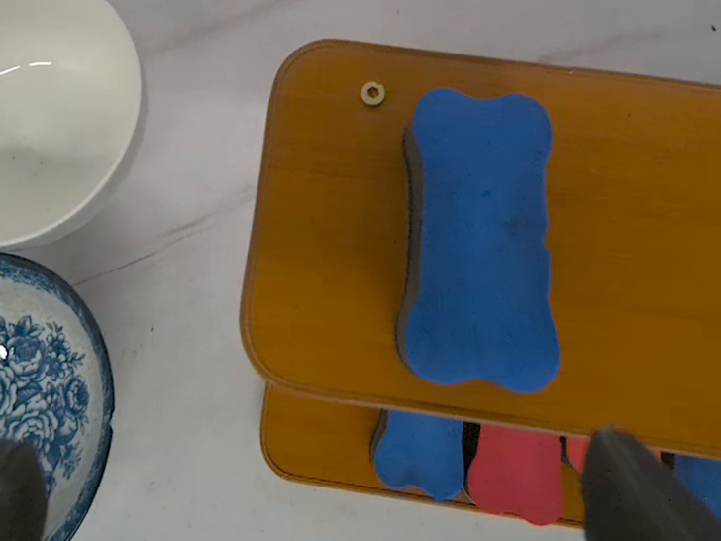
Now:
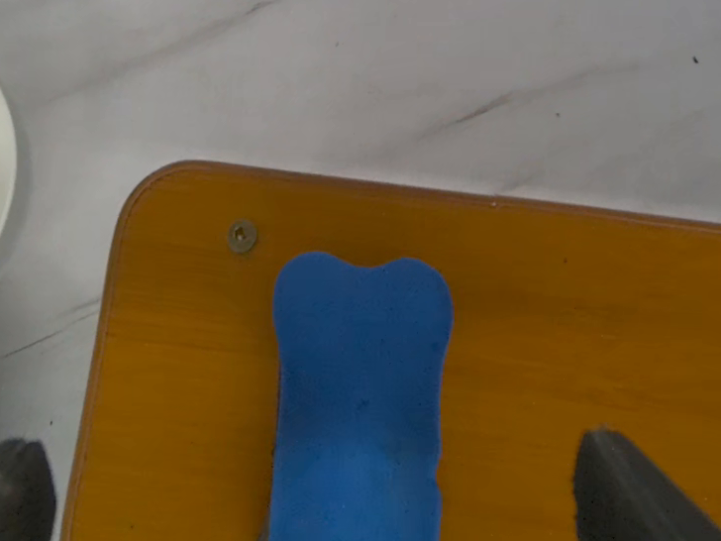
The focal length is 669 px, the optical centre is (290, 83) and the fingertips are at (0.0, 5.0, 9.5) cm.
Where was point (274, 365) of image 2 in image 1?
[412, 174]
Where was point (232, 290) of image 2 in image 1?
[367, 134]
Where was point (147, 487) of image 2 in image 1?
[307, 278]
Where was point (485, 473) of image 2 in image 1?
[571, 269]
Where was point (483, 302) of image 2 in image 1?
[567, 144]
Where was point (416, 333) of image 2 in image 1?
[525, 144]
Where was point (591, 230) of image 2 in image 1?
[650, 92]
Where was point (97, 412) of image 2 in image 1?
[264, 223]
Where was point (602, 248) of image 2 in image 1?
[659, 105]
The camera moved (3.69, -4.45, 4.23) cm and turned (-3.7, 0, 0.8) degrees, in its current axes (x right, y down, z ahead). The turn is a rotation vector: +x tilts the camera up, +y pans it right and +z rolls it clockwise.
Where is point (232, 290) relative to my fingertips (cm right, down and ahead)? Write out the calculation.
Match in image 1: (367, 134)
Lens distortion: small
Without the rotation = (367, 134) rotated by (3.7, 0, -0.8) degrees = (367, 90)
Shift in y = 90 − 290 = -200 px
Pixels from centre = 90 − 83 = 7 px
Depth = (focal length × move down − pixels from centre × move ahead) ÷ shift = (669 × (-4.45) − 7 × 4.23) ÷ (-200) = (-2977.05 − 29.61) ÷ (-200) = -3006.66 ÷ (-200) = 15.0 cm
Right of the camera ≈ -1.3 cm
Down from the camera ≈ 4.4 cm
From the fingertips = (right, down, depth) − fingertips = (-1.3, 4.4, 15.0) − (0.0, 5.0, 9.5) = (-1.3, -0.6, 5.5) cm
Would closing now pinch that exact spot? no
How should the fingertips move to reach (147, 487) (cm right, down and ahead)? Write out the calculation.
Match in image 1: (307, 278)
Lens distortion: small
Without the rotation = (307, 278) rotated by (3.7, 0, -0.8) degrees = (309, 232)
Shift in y = 232 − 487 = -255 px
Pixels from centre = 232 − 83 = 149 px
Depth = (focal length × move down − pixels from centre × move ahead) ÷ shift = (669 × (-4.45) − 149 × 4.23) ÷ (-255) = (-2977.05 − 630.27) ÷ (-255) = -3607.32 ÷ (-255) = 14.1 cm
Right of the camera ≈ -3.1 cm
Down from the camera ≈ 8.0 cm
From the fingertips = (right, down, depth) − fingertips = (-3.1, 8.0, 14.1) − (0.0, 5.0, 9.5) = (-3.1, 3.0, 4.6) cm
Would closing now pinch that exact spot? no
